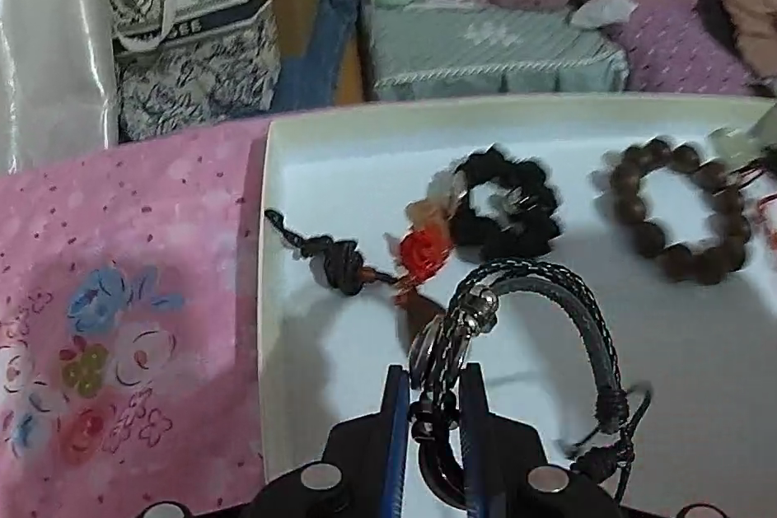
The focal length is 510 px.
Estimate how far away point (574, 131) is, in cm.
28.0
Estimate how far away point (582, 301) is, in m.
0.131
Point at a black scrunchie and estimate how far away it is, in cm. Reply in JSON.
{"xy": [531, 227], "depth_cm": 23.6}
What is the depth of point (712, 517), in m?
0.061
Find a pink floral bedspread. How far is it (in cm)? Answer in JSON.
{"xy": [54, 369], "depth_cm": 18.8}
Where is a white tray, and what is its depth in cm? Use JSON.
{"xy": [751, 428], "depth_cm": 19.9}
